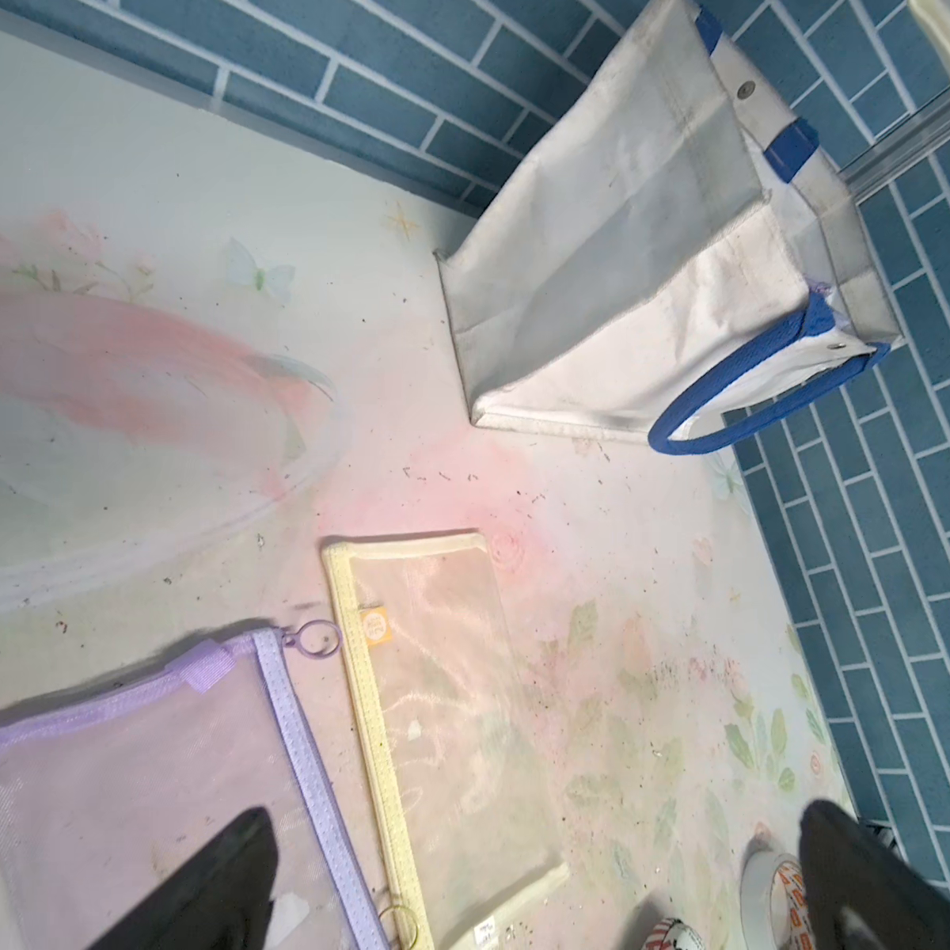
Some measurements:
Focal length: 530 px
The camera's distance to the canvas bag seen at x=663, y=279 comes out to 32.3 cm.
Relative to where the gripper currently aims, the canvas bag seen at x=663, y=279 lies 7.6 cm to the right and 5.9 cm up.
